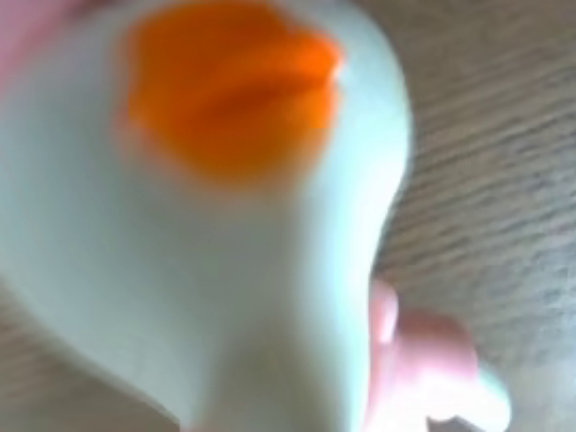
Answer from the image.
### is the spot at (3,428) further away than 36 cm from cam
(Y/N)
N

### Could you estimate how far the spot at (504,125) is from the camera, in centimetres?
That's 12.8 cm.

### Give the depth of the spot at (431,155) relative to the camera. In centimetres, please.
Somewhere near 13.0 cm.

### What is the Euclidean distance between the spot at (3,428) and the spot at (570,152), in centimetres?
The distance is about 13.2 cm.

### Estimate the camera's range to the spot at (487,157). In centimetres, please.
It's 13.0 cm away.

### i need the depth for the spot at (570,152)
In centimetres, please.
Approximately 13.0 cm.

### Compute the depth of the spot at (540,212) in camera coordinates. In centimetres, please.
13.4 cm or so.

